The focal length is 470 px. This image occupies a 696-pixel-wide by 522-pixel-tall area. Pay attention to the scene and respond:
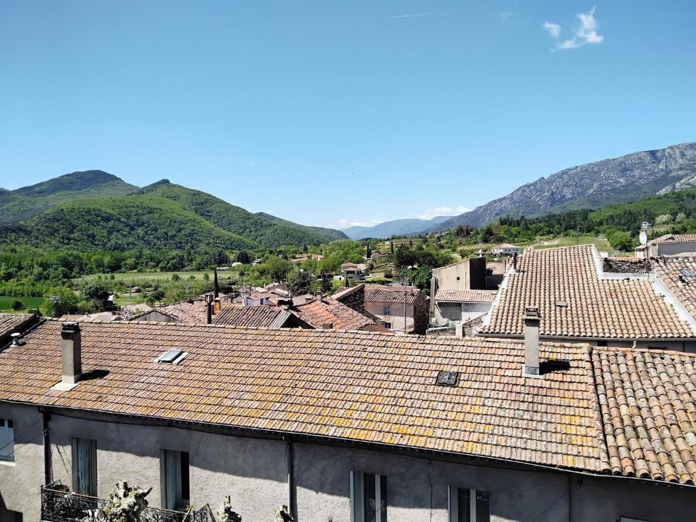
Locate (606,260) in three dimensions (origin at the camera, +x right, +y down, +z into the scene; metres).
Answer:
(10.68, -0.01, 19.34)

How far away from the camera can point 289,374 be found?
10602mm

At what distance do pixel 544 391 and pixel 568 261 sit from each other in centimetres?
1434

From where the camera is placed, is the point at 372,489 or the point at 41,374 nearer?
the point at 372,489

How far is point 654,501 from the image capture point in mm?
7137

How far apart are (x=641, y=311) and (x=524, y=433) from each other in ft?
34.2

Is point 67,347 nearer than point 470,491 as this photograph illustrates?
No

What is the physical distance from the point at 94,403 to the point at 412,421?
7048 mm

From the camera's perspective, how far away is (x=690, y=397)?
834 centimetres

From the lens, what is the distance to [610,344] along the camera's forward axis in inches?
588

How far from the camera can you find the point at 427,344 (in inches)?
434

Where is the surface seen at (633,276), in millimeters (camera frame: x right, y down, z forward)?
(11023, 590, 18062)

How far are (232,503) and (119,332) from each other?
7041 millimetres

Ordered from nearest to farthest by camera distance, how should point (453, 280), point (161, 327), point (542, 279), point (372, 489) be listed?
point (372, 489) → point (161, 327) → point (542, 279) → point (453, 280)

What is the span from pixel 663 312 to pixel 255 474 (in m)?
13.9

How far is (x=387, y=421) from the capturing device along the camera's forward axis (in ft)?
28.5

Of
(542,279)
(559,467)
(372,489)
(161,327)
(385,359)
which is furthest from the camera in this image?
(542,279)

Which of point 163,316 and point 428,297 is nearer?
point 163,316

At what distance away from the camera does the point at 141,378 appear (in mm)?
11172

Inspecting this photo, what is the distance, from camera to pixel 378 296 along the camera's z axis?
2162 inches

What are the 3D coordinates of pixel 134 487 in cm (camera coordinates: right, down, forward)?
(-394, 419, 866)

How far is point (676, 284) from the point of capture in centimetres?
1597

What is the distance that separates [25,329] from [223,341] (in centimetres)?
690
